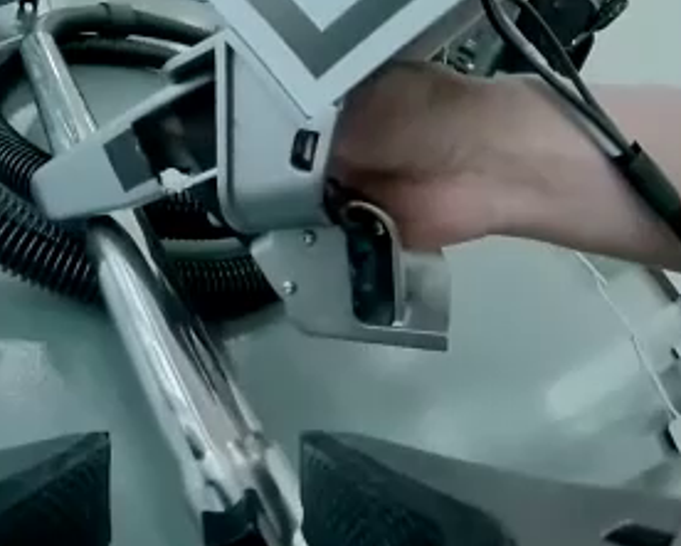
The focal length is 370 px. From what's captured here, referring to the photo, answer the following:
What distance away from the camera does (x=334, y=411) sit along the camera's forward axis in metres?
0.27

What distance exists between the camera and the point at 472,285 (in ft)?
1.75

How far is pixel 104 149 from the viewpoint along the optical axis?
0.374 feet

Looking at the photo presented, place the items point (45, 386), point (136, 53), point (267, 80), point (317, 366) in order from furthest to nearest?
point (136, 53) > point (317, 366) > point (45, 386) > point (267, 80)

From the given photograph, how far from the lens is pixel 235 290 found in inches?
8.98

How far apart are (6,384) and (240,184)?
167 mm

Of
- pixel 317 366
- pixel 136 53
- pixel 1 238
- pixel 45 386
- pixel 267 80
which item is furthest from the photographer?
pixel 136 53

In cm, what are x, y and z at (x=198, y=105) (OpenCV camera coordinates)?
(-4.6, -5.9, 11.5)

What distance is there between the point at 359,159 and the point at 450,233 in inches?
2.02

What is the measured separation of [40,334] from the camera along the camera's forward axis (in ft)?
0.54

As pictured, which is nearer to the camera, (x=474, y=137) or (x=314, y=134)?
(x=314, y=134)

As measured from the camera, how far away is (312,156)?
0.375ft

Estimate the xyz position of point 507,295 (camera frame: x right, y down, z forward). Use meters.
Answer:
(0.253, 0.034, 0.585)

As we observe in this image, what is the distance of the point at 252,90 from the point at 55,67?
22.4 cm

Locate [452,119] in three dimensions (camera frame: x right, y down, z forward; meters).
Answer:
(0.046, -0.058, 0.145)

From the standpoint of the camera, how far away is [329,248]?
0.465ft

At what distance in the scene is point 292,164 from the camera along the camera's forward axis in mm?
116

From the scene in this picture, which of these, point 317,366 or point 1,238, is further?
point 317,366

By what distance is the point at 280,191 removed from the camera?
0.12 metres

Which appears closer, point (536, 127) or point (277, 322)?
point (536, 127)

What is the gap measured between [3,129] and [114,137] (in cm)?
18.8

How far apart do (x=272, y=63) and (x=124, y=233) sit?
0.10m

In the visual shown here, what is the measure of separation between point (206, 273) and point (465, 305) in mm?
359
